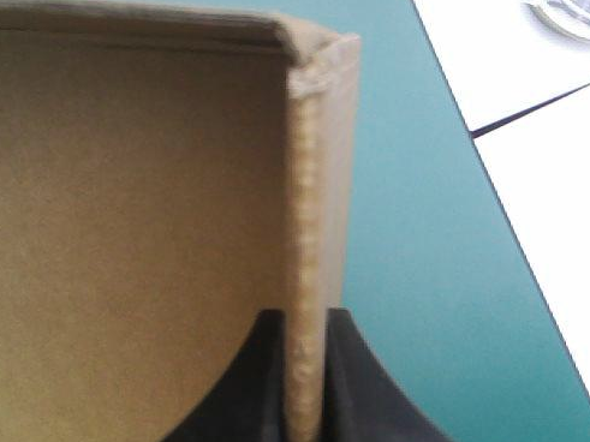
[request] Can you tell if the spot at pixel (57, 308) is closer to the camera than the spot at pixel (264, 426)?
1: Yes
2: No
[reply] 2
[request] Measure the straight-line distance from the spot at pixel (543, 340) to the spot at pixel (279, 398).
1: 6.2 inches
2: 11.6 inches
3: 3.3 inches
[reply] 2
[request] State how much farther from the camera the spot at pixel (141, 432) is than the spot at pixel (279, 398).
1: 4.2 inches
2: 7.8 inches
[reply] 1
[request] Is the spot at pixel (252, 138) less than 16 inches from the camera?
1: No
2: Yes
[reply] 2
